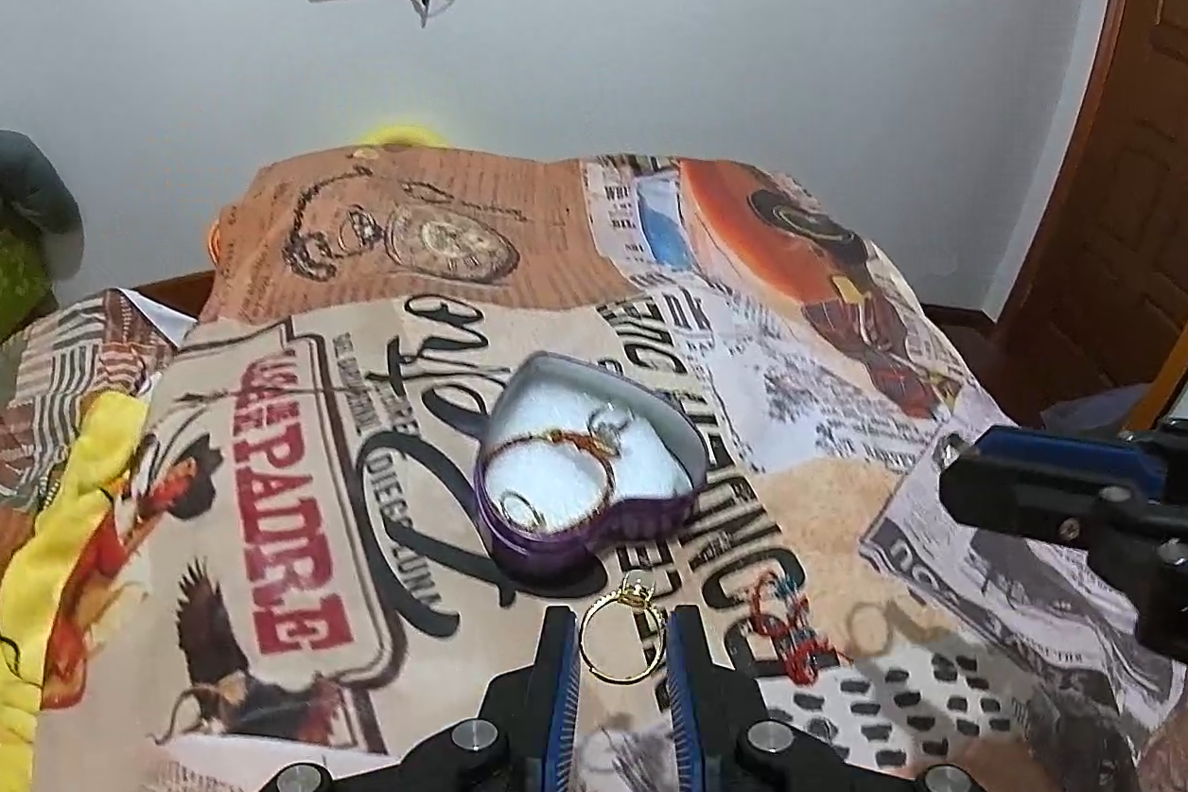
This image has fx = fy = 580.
The physical width of the heart-shaped jewelry box comes out to 9.7 cm.
Seen from the camera, the purple heart-shaped tin lies at a depth of 23.1 cm.
